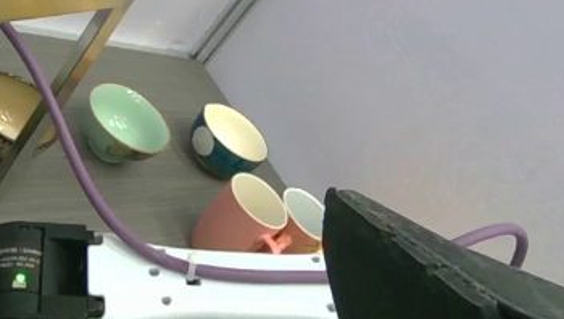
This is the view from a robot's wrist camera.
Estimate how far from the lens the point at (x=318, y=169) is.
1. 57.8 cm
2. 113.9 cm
2
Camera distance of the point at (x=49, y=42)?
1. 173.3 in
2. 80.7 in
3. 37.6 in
3
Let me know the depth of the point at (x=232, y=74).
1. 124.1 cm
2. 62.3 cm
1
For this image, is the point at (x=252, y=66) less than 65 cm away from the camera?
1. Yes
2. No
2
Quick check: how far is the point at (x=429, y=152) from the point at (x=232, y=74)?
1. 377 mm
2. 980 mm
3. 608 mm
1
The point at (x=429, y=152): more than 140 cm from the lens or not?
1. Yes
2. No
2
